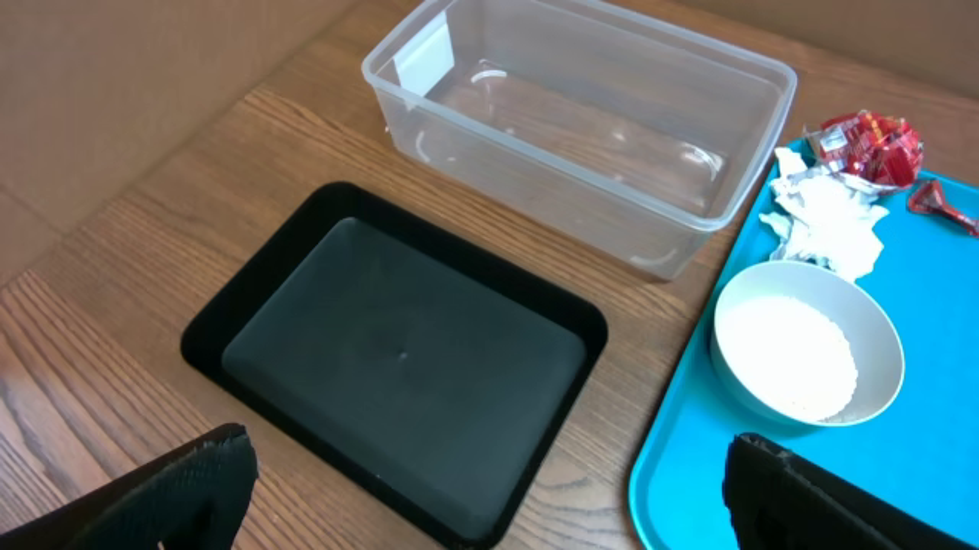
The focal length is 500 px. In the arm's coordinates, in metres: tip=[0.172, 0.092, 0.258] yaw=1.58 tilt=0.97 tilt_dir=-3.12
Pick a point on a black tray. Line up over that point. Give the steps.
Black tray: pixel (409, 352)
Where the gripper would land: (493, 526)
Gap right in the image ≈ -0.068 m
Gap up in the image ≈ 0.123 m
Image right, in the arm's axes = (cos(yaw), sin(yaw)) = (cos(1.58), sin(1.58)) = (-0.009, 1.000)
Image up, in the arm's axes = (-sin(yaw), cos(yaw)) = (-1.000, -0.009)
Move = gap right * image right + gap up * image up = -0.068 * (-0.009, 1.000) + 0.123 * (-1.000, -0.009) = (-0.122, -0.069) m
Goal = tip + move = (0.172, 0.092) + (-0.122, -0.069) = (0.050, 0.023) m
Length of the move = sqrt((-0.122)^2 + (-0.069)^2) = 0.140 m
Lined up already (within 0.02 m)? 0.140 >= 0.02, so no
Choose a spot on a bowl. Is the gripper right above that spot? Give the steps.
Bowl: pixel (790, 280)
Where the gripper would land: (493, 526)
Gap right in the image ≈ 0.221 m
Gap up in the image ≈ 0.164 m
Image right, in the arm's axes = (cos(yaw), sin(yaw)) = (cos(1.58), sin(1.58)) = (-0.009, 1.000)
Image up, in the arm's axes = (-sin(yaw), cos(yaw)) = (-1.000, -0.009)
Move = gap right * image right + gap up * image up = 0.221 * (-0.009, 1.000) + 0.164 * (-1.000, -0.009) = (-0.166, 0.220) m
Goal = tip + move = (0.172, 0.092) + (-0.166, 0.220) = (0.006, 0.312) m
Length of the move = sqrt((-0.166)^2 + 0.220^2) = 0.276 m
Lined up (within 0.02 m)? 0.276 >= 0.02, so no
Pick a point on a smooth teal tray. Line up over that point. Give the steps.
Smooth teal tray: pixel (906, 456)
Where the gripper would land: (493, 526)
Gap right in the image ≈ 0.283 m
Gap up in the image ≈ 0.044 m
Image right, in the arm's axes = (cos(yaw), sin(yaw)) = (cos(1.58), sin(1.58)) = (-0.009, 1.000)
Image up, in the arm's axes = (-sin(yaw), cos(yaw)) = (-1.000, -0.009)
Move = gap right * image right + gap up * image up = 0.283 * (-0.009, 1.000) + 0.044 * (-1.000, -0.009) = (-0.047, 0.283) m
Goal = tip + move = (0.172, 0.092) + (-0.047, 0.283) = (0.125, 0.375) m
Length of the move = sqrt((-0.047)^2 + 0.283^2) = 0.287 m
Lined up already (within 0.02 m)? 0.287 >= 0.02, so no
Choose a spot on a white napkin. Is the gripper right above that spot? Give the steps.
White napkin: pixel (823, 231)
Where the gripper would land: (493, 526)
Gap right in the image ≈ 0.261 m
Gap up in the image ≈ 0.210 m
Image right, in the arm's axes = (cos(yaw), sin(yaw)) = (cos(1.58), sin(1.58)) = (-0.009, 1.000)
Image up, in the arm's axes = (-sin(yaw), cos(yaw)) = (-1.000, -0.009)
Move = gap right * image right + gap up * image up = 0.261 * (-0.009, 1.000) + 0.210 * (-1.000, -0.009) = (-0.212, 0.259) m
Goal = tip + move = (0.172, 0.092) + (-0.212, 0.259) = (-0.040, 0.351) m
Length of the move = sqrt((-0.212)^2 + 0.259^2) = 0.335 m
Lined up (within 0.02 m)? 0.335 >= 0.02, so no
